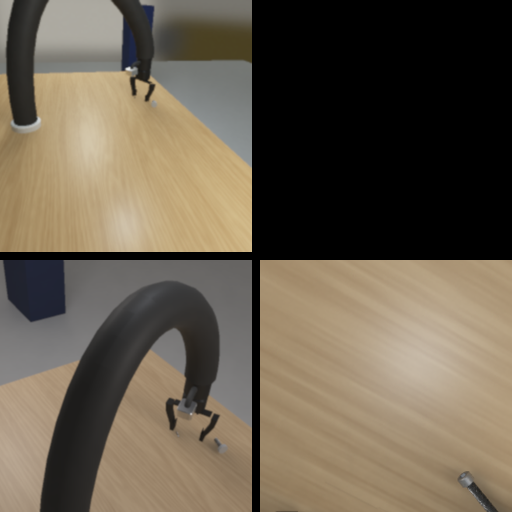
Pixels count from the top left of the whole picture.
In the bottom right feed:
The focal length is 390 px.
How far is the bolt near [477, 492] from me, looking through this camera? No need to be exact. roughly 117 millimetres
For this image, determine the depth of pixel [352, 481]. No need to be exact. roughly 123 millimetres
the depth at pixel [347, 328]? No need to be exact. roughly 117 millimetres
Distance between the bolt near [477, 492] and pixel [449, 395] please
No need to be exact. roughly 31 millimetres
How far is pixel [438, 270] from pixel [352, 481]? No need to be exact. roughly 69 millimetres
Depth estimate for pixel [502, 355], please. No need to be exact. roughly 115 millimetres
